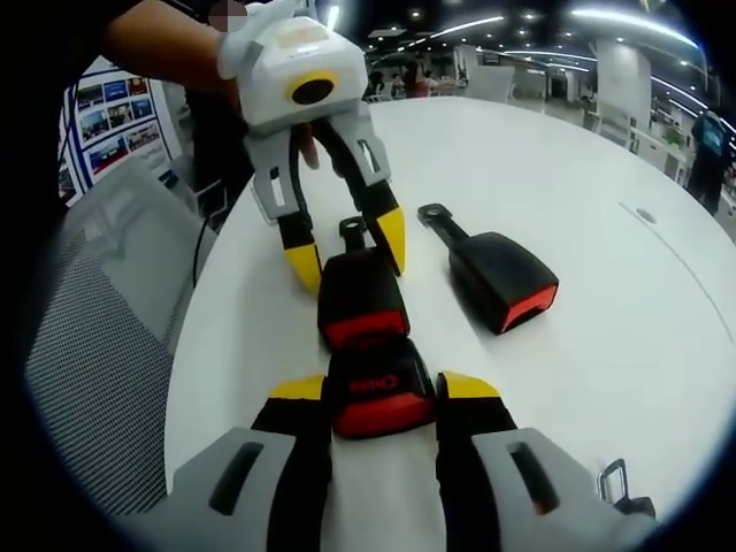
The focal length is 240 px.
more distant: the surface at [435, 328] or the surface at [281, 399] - the surface at [435, 328]
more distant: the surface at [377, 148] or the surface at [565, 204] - the surface at [565, 204]
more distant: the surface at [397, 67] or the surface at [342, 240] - the surface at [397, 67]
